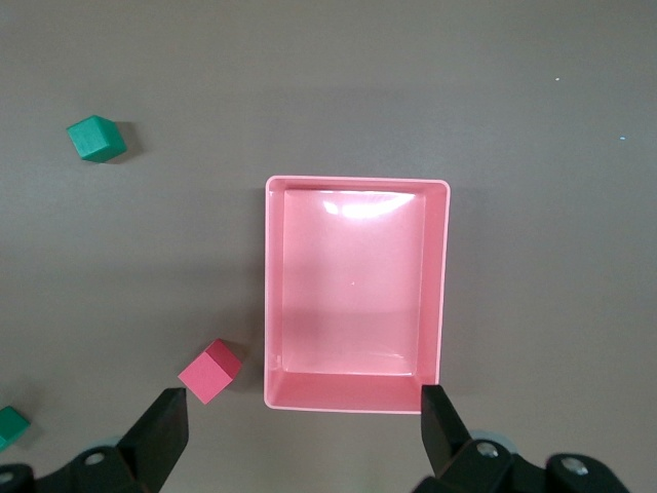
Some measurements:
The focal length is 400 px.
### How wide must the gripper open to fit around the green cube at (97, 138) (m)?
0.064 meters

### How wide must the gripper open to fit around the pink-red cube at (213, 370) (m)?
0.081 meters

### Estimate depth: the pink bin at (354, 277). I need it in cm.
62.9 centimeters

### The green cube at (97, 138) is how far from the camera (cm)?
56.5 centimeters

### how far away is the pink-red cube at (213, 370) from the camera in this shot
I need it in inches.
23.2 inches

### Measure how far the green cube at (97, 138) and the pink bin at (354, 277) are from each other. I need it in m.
0.430 meters

